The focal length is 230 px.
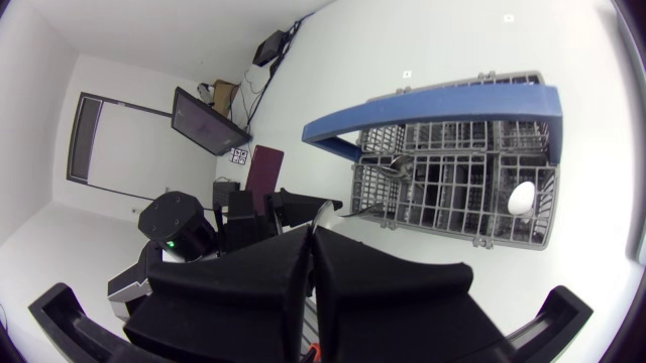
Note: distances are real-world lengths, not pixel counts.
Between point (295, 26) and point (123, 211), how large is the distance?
265.0 cm

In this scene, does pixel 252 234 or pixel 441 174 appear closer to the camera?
pixel 441 174

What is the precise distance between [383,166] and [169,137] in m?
2.55

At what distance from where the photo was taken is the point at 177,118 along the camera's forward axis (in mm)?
1038

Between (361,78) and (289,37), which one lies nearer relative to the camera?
(361,78)

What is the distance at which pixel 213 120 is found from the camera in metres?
0.86

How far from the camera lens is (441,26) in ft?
1.04

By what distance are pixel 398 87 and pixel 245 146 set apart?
2.495 ft

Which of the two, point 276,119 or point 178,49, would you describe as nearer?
point 276,119

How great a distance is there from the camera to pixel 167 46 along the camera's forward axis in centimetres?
127.9

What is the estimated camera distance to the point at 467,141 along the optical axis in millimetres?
166

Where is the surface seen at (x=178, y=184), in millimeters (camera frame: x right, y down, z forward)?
(-1536, 159, 2279)

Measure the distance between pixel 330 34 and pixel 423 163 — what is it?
1.922 ft

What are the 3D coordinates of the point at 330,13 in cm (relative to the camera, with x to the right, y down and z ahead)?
(5.7, -53.4, 65.0)

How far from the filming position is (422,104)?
0.11m

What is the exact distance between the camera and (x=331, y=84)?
1.829ft

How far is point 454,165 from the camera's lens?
0.17m
